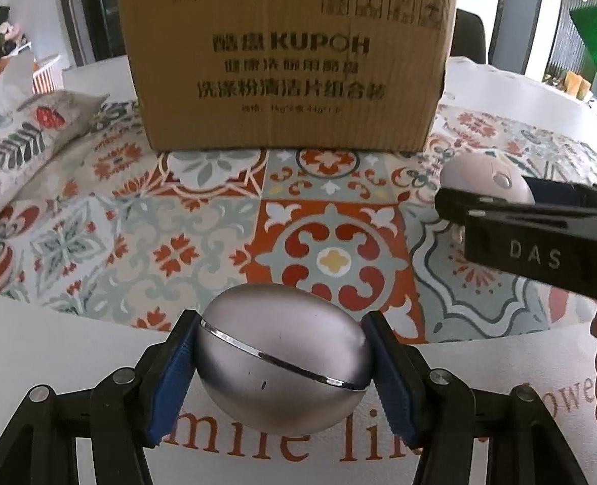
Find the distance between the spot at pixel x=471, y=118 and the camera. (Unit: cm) 31.1 centimeters.
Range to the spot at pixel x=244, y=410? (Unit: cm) The spot at pixel x=244, y=410 sits about 8.4 centimeters away.
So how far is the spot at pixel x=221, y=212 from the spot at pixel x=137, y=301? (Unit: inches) Looks like 3.1 inches.
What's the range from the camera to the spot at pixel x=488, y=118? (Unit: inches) 12.6 inches, roughly.
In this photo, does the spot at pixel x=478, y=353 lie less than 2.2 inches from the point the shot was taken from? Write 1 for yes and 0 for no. 0
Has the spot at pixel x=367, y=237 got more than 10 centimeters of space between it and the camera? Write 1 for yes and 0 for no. 1
